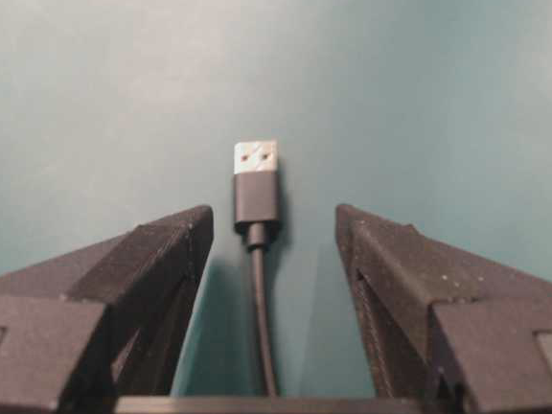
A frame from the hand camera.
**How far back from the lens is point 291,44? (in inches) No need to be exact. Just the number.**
8

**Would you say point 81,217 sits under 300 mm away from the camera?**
yes

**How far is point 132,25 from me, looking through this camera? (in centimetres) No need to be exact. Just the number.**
23

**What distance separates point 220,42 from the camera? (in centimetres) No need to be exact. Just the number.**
22

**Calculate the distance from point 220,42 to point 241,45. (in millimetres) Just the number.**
8

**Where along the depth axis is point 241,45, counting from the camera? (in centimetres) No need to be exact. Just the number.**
22

